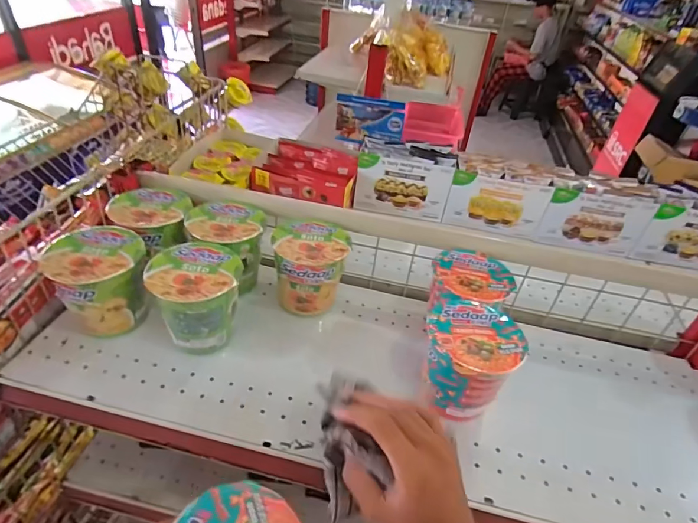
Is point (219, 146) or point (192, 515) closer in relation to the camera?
point (192, 515)

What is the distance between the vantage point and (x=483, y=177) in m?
0.768

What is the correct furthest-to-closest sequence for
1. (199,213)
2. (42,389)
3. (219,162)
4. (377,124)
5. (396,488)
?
(377,124) → (219,162) → (199,213) → (42,389) → (396,488)

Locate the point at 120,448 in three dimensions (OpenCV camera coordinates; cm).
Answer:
(-36.8, 30.1, 67.6)

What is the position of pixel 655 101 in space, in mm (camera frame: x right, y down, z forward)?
(1667, -868, 2280)

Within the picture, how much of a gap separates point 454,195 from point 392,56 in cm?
93.3

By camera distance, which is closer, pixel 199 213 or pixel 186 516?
pixel 186 516

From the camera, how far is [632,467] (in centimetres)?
48.1

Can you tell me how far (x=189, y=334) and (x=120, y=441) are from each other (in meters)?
0.327

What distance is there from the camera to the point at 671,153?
6.734 ft

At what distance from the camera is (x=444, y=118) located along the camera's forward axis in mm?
1941

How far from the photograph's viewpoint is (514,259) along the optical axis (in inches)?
24.40

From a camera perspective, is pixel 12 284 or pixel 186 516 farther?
pixel 12 284

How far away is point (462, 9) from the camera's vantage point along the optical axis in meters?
2.257

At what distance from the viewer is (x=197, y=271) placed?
1.653 ft

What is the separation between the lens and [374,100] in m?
1.573

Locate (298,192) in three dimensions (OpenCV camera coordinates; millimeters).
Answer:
(-93, -126, 769)

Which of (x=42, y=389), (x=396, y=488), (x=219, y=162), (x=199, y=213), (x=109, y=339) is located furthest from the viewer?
(x=219, y=162)

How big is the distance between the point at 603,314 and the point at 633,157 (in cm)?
207.1

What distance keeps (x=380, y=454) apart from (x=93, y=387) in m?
0.358

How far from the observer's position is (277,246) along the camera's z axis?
55.5 cm

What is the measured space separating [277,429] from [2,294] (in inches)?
14.44

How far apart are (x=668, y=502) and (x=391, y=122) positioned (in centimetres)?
142.4
